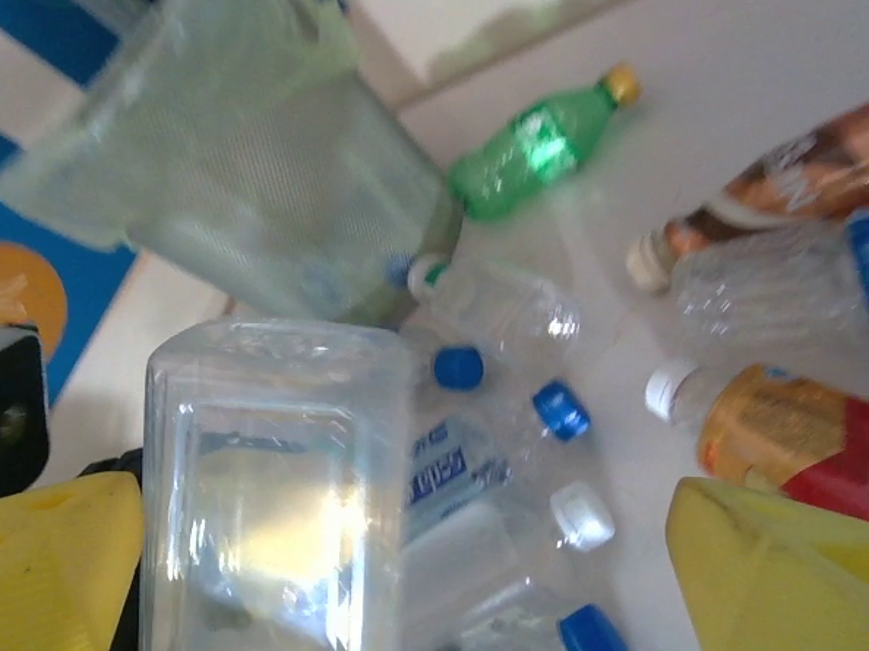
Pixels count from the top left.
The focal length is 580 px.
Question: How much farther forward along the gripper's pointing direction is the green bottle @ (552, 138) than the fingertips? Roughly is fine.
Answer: 37 cm

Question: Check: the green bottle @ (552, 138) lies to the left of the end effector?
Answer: no

